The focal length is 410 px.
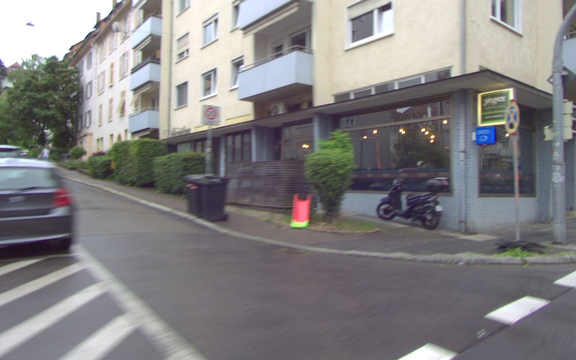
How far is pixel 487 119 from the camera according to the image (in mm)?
9839

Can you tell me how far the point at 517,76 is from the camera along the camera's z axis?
11.6m

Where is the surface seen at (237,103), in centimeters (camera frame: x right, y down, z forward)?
(-231, -334, 1840)

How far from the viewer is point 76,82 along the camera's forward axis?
1675 inches

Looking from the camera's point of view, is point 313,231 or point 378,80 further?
point 378,80

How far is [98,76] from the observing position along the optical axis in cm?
3848

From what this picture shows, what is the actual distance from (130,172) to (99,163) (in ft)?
18.5

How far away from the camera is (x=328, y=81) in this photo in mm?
13732

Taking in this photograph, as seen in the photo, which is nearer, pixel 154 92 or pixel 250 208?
pixel 250 208

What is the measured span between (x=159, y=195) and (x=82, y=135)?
30.7 m

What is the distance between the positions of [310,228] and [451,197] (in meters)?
3.74

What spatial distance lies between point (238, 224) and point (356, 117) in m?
6.83

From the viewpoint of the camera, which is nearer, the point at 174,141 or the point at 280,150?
the point at 280,150

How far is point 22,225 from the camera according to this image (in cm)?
547

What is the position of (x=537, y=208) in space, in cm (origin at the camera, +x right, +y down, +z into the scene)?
(731, 79, 1235)

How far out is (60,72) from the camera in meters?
42.7

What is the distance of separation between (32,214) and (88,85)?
1668 inches

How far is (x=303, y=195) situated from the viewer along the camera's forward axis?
39.0ft

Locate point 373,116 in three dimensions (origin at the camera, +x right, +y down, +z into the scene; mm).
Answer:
(3113, -2249, 15052)

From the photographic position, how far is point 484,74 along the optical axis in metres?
8.96

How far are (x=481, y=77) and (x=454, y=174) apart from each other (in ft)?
7.69

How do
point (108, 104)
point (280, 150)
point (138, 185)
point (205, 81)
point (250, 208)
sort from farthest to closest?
point (108, 104) > point (205, 81) > point (138, 185) > point (280, 150) > point (250, 208)

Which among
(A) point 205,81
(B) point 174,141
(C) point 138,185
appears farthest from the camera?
(B) point 174,141
